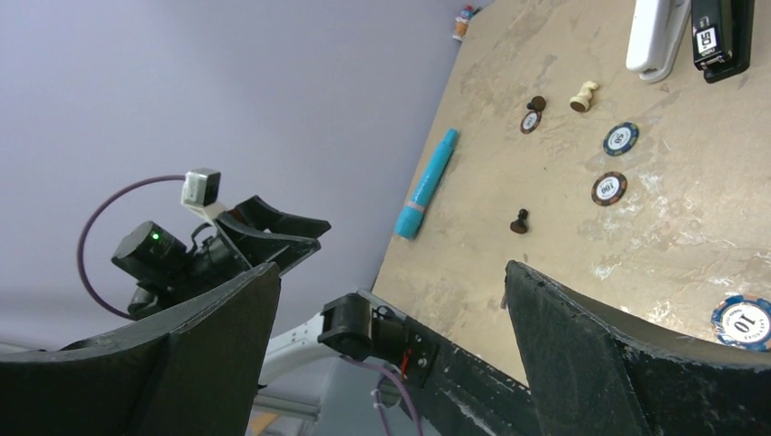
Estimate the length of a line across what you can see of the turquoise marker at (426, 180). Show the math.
Real size ≈ 23.1 cm
Edges: (402, 236), (450, 129)
Size in the image = √((450 − 402)² + (236 − 129)²) = 117 px
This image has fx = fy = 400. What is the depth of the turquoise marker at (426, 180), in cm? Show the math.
Distance from the camera = focal length × real size ÷ size in the image = 400 × 23.1 ÷ 117 = 79.0 cm
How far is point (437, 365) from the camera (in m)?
0.575
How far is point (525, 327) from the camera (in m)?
0.126
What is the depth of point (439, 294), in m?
0.645
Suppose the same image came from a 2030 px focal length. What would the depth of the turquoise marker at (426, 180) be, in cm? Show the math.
Distance from the camera = focal length × real size ÷ size in the image = 2030 × 23.1 ÷ 117 = 400.8 cm
